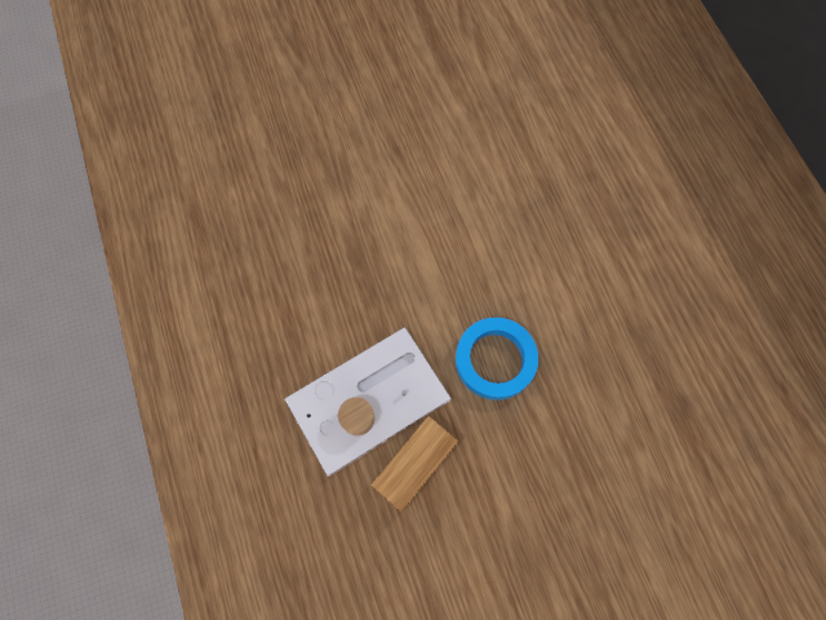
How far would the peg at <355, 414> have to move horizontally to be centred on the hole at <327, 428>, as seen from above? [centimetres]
About 4.3 cm

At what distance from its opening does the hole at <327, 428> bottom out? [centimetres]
About 0.4 cm

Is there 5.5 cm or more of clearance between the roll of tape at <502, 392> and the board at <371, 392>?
No

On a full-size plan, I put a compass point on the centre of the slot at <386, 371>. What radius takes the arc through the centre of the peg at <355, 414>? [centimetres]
About 7.5 cm

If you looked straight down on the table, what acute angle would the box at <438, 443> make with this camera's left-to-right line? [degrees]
About 50 degrees

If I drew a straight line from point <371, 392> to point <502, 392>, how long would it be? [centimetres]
About 18.0 cm

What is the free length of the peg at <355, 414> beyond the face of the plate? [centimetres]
About 3.2 cm

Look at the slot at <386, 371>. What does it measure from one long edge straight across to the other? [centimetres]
About 1.7 cm

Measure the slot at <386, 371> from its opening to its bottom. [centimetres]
About 1.2 cm

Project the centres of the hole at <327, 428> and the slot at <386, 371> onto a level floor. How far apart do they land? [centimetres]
About 11.0 cm

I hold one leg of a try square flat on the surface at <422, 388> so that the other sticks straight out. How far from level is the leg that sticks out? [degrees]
About 90 degrees

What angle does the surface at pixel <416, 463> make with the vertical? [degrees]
About 90 degrees

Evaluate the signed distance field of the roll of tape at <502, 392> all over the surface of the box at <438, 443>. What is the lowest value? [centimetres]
About 7.0 cm

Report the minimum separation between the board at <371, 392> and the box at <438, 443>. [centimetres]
About 0.6 cm

